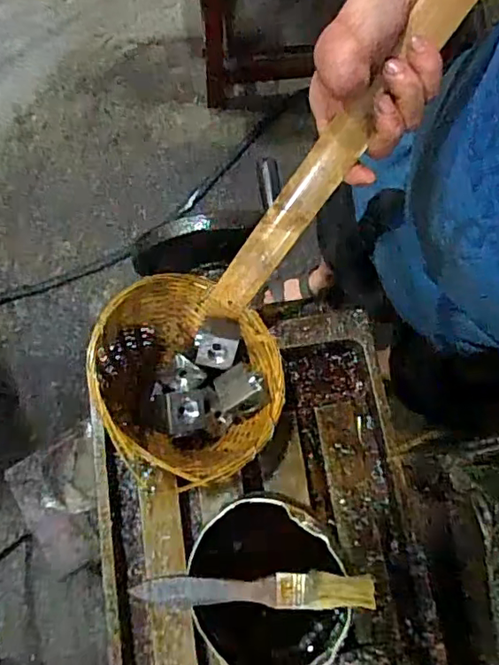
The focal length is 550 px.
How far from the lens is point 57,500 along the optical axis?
1.08 metres

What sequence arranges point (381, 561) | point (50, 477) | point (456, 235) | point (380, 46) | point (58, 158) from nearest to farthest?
point (380, 46)
point (456, 235)
point (381, 561)
point (50, 477)
point (58, 158)

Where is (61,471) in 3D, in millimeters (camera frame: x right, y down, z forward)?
(-355, 257, 1073)

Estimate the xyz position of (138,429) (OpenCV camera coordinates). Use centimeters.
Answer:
(-8.3, 7.0, 42.0)

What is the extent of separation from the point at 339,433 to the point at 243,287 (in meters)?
0.14

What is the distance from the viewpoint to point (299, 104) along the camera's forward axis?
1478 mm

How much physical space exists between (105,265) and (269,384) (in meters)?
1.05

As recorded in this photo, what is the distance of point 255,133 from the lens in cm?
132.4

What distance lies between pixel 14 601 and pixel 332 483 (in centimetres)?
104.6

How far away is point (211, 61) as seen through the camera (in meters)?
1.32

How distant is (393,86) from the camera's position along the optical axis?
318 mm

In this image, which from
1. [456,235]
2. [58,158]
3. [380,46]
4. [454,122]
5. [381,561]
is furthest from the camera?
[58,158]

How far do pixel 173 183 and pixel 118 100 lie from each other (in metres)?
0.26

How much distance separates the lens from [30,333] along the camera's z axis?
51.21 inches

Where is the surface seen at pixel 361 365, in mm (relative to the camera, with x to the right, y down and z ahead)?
(99, 26, 486)

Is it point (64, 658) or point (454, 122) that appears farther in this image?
point (64, 658)

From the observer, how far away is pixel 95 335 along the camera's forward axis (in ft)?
1.19

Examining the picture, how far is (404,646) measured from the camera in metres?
0.43

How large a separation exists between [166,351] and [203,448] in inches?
3.17

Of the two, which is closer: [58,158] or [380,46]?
[380,46]

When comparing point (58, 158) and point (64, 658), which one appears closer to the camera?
point (64, 658)

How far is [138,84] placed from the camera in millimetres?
1481

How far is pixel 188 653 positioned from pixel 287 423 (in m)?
0.17
